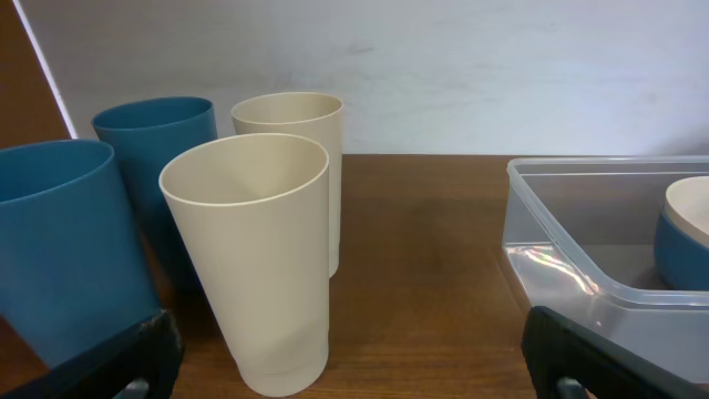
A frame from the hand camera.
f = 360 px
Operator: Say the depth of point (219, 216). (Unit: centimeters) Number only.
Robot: 16.1
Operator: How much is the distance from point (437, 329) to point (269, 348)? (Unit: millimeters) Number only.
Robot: 150
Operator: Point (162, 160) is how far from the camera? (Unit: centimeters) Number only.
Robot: 26.4
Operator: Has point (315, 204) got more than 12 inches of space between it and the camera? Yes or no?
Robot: No.
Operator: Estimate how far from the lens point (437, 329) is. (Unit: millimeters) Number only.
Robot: 305
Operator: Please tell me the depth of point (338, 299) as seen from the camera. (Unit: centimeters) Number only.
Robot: 33.5
